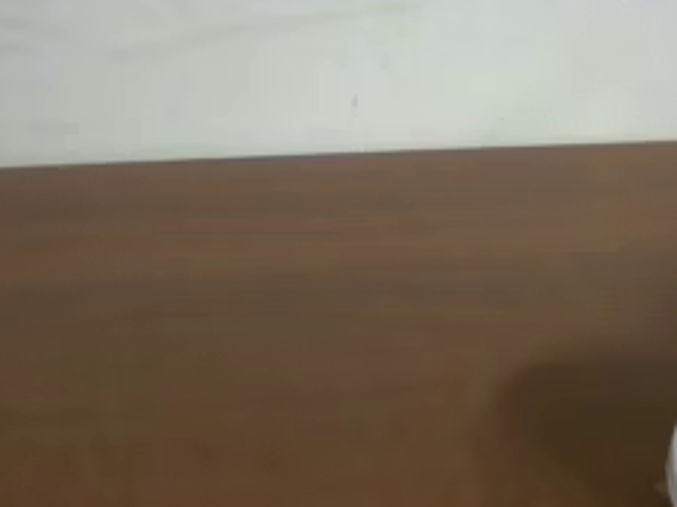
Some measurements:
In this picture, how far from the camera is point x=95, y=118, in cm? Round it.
59
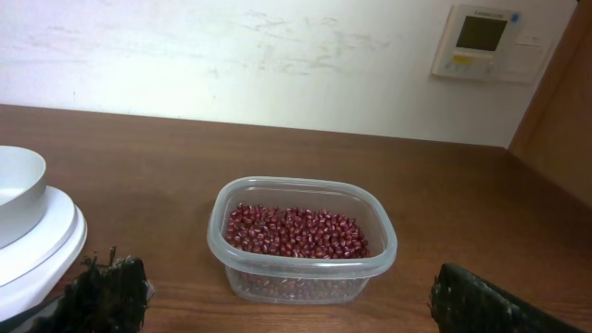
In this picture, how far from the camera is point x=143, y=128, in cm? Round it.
55
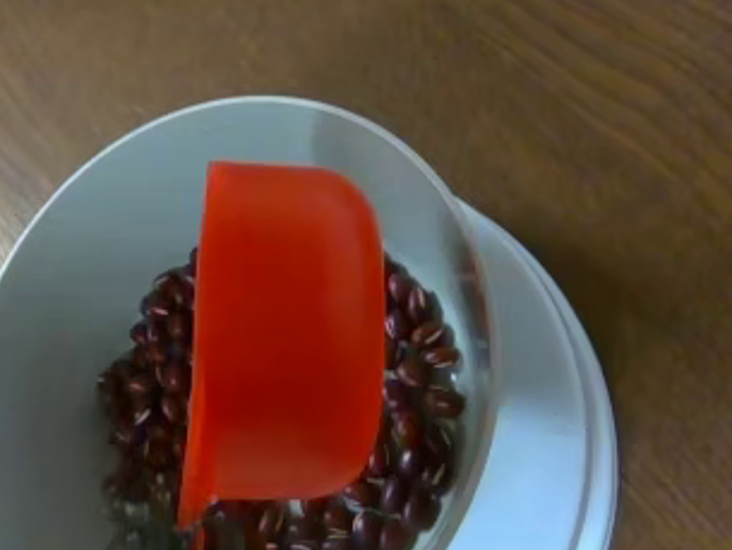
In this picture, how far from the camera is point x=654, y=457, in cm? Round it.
21
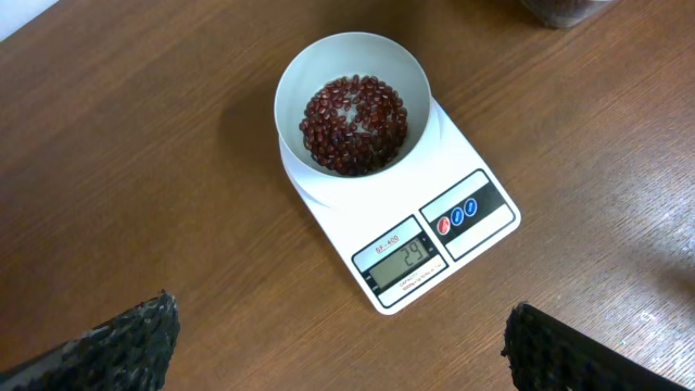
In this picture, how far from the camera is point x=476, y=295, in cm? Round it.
32
